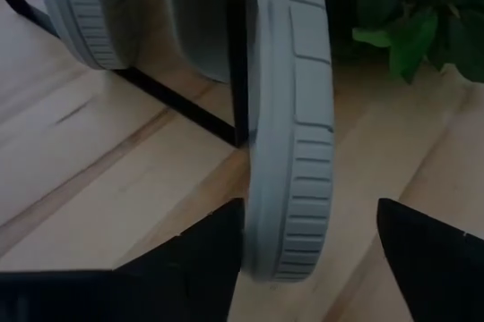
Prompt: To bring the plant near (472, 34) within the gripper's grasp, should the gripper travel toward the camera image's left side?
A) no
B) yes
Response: A) no

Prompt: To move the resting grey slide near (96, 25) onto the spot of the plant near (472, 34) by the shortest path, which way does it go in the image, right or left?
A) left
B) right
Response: B) right

